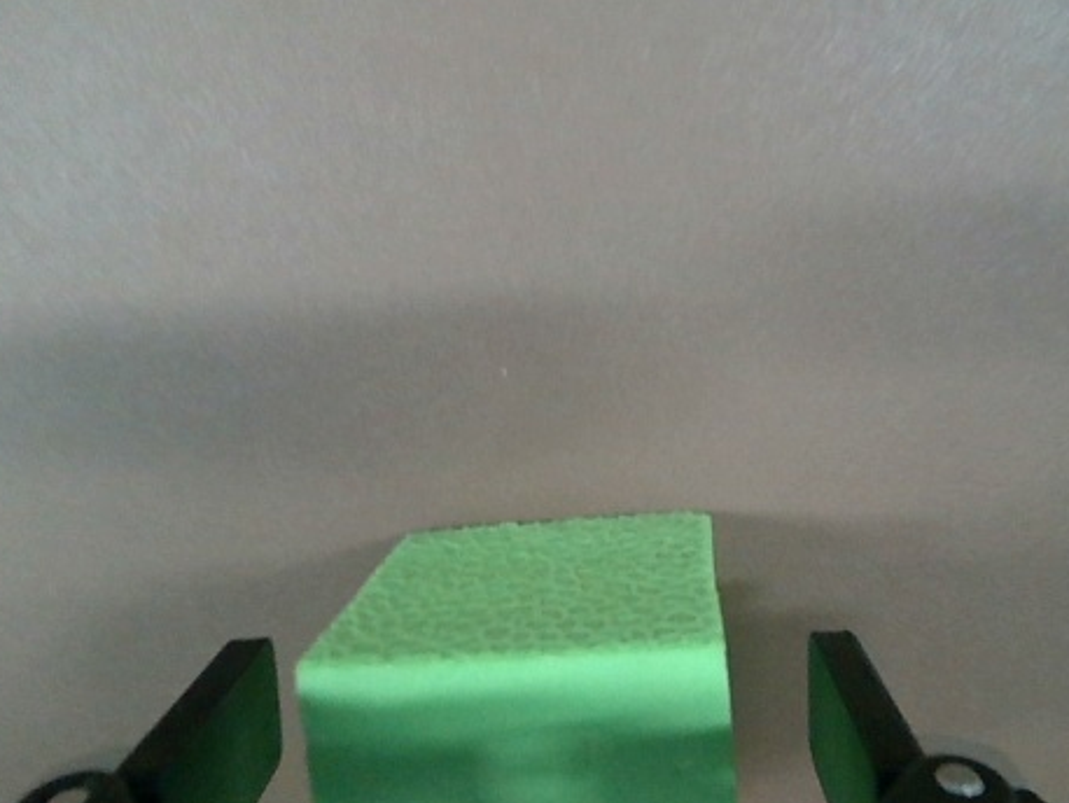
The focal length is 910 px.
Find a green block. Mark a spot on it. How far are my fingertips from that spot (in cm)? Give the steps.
Where the fingertips would meet: pixel (546, 647), depth ≈ 16.4 cm
Green block: pixel (514, 701), depth ≈ 12.1 cm
Ahead = object depth - fingertip depth = 12.1 - 16.4 = -4.3 cm
Right of the fingertips ≈ -0.1 cm
Down from the fingertips ≈ -0.8 cm
Distance = √(ahead² + right² + down²) = √((-4.3)² + (-0.1)² + (-0.8)²) = 4.4 cm
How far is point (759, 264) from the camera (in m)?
0.167
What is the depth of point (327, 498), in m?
0.178
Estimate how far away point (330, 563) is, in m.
0.180
